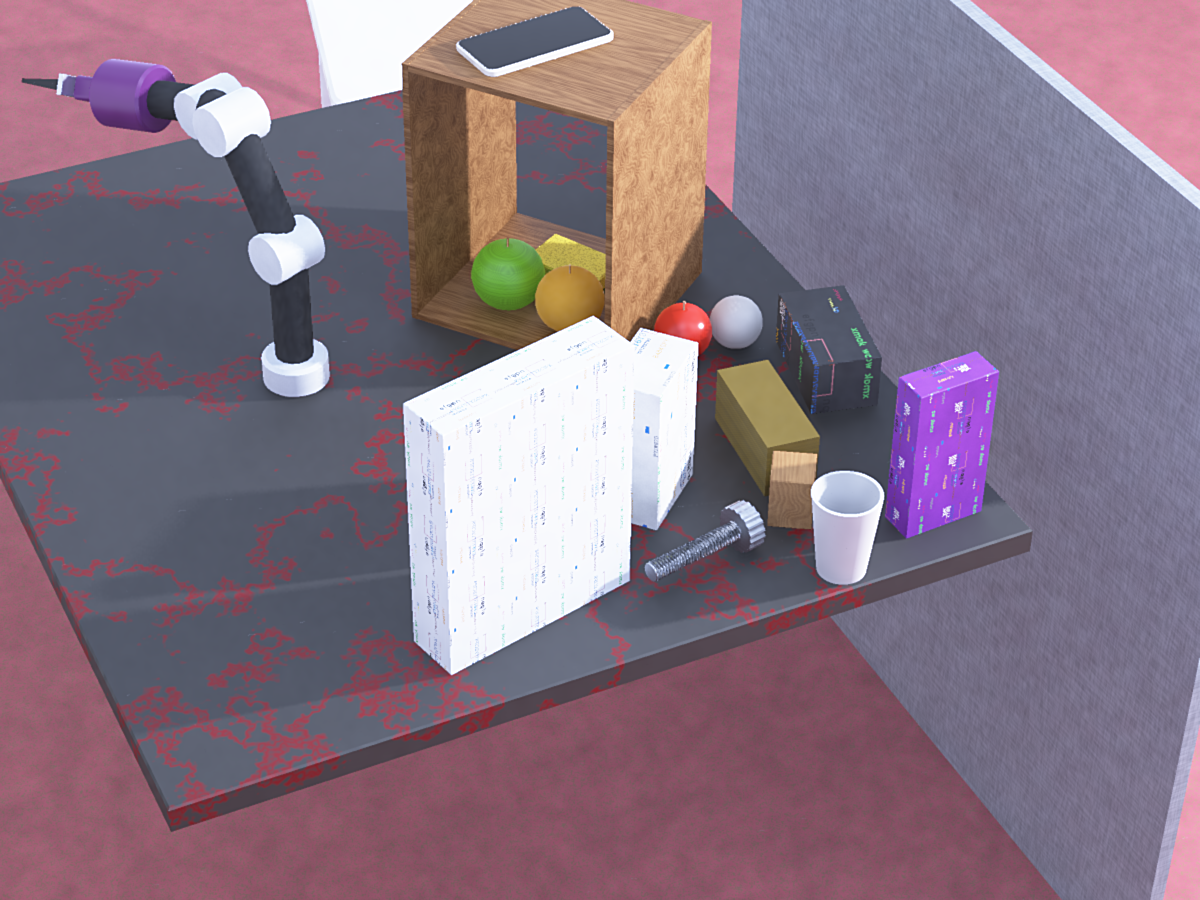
How far does the bolt at [731, 531] sit from the box at [519, 492]?
[A] 0.13 m [B] 0.27 m
Answer: [B]
Is the point at [847, 346] farther from the camera than the box at [519, 492], or is it the other way around?
[A] the box at [519, 492] [B] the point at [847, 346]
Answer: [B]
Tell me how far into the scene the bolt at [731, 531] sits, measured from the camera.
[A] 4.36 m [B] 2.54 m
Answer: [B]
Of the point at [798, 17] and the point at [489, 553], which is a longer way from the camera?
[A] the point at [489, 553] [B] the point at [798, 17]
Answer: [B]
Where along the depth axis is the phone at [534, 41], counting from the camera?
[A] 1.39 m [B] 2.69 m [C] 10.10 m [D] 5.22 m
Answer: [B]
From the camera, how far is the point at [791, 174]?
[A] 3.42 m [B] 1.09 m [C] 1.93 m [D] 0.62 m
Answer: [A]
What distance separates the point at [824, 102] from the camera?
[A] 0.83 m [B] 3.28 m [C] 1.65 m [D] 0.42 m
Answer: [B]
Determine the distance from the phone at [534, 41] to the point at [886, 352].
[A] 1.35 m [B] 2.25 m [C] 0.80 m [D] 3.76 m
Answer: [C]
